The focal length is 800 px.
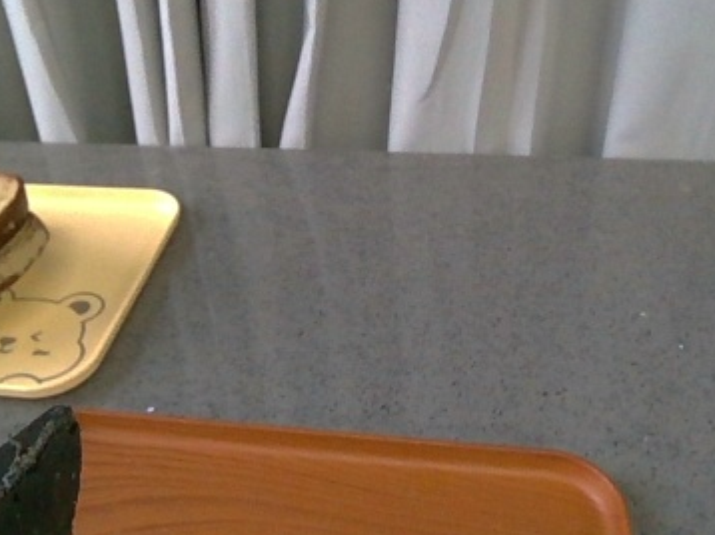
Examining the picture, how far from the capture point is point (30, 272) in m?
0.552

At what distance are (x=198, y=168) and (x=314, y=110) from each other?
0.112m

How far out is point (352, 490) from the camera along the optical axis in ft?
1.293

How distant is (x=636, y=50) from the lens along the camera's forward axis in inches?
24.38

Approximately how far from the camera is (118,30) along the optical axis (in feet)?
2.234

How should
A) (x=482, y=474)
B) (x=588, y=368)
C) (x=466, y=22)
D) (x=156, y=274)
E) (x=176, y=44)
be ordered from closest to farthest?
(x=482, y=474) < (x=588, y=368) < (x=156, y=274) < (x=466, y=22) < (x=176, y=44)

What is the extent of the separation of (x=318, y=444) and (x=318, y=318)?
113mm

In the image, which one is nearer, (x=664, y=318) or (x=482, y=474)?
(x=482, y=474)

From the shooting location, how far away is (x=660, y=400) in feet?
1.461

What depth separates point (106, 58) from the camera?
69.9 centimetres

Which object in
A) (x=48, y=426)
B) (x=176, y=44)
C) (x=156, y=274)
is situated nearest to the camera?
(x=48, y=426)

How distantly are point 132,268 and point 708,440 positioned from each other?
378mm

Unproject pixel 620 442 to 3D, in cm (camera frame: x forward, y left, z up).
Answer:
(42.1, -13.8, -9.2)

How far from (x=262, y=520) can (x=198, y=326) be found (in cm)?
16.1

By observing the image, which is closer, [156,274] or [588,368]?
[588,368]

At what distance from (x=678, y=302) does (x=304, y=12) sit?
0.359 meters

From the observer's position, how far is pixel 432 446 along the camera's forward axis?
0.405 meters

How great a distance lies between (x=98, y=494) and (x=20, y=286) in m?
0.203

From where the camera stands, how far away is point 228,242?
1.913ft

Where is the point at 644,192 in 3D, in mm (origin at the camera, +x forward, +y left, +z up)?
(632, -227, 60)

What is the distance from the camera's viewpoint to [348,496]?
0.391 m

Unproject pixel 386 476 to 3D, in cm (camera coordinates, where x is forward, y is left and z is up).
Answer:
(40.1, -1.4, -10.4)

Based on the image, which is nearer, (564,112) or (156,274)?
(156,274)
